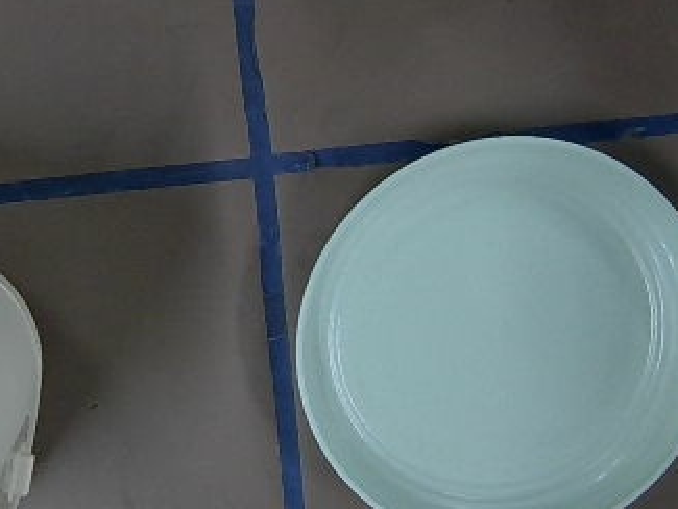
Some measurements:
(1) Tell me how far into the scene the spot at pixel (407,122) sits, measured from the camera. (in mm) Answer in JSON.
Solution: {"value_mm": 463}
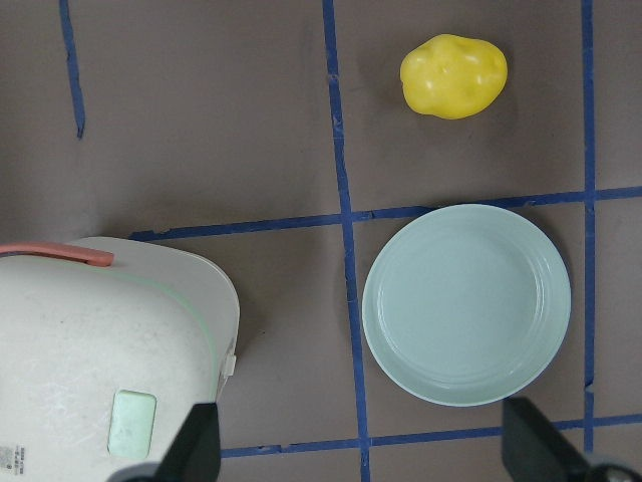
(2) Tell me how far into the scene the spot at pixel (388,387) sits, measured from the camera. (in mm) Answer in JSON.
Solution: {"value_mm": 483}
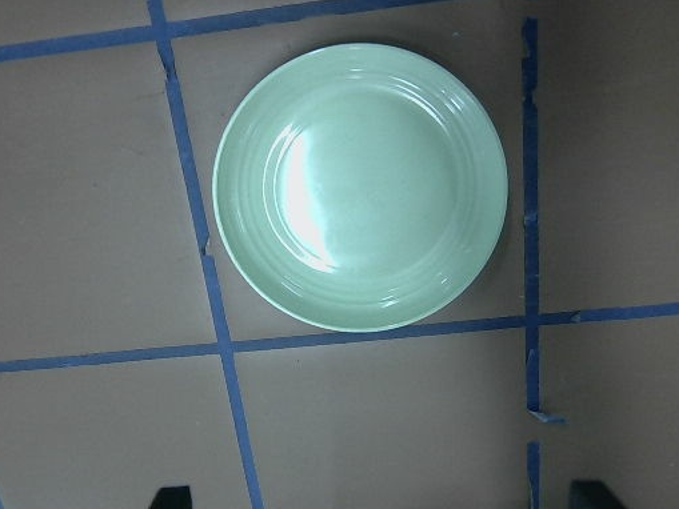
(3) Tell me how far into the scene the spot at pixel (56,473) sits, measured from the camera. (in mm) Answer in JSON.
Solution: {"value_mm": 539}
